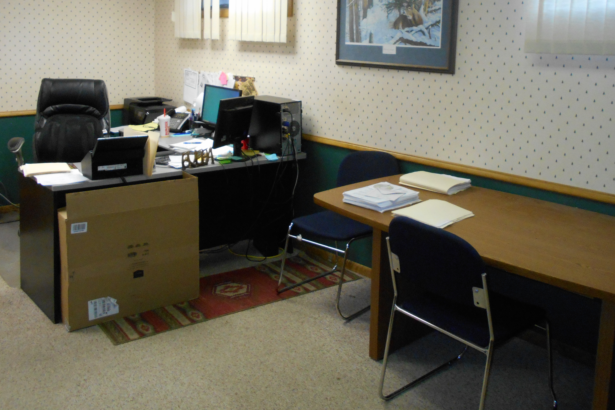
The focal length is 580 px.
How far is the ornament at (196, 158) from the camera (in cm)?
335.5
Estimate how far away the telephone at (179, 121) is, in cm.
485.2
